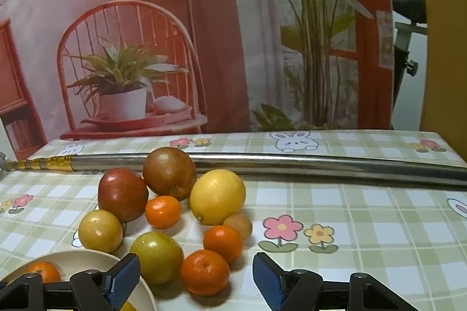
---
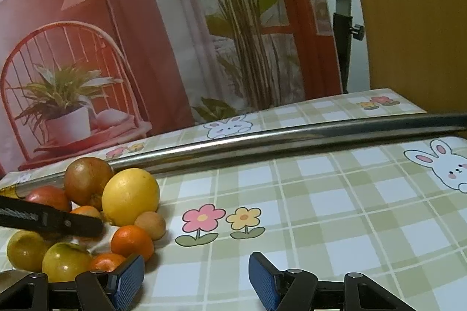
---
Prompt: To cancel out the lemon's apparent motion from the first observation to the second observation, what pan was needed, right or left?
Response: Left

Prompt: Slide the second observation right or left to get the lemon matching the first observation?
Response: Right

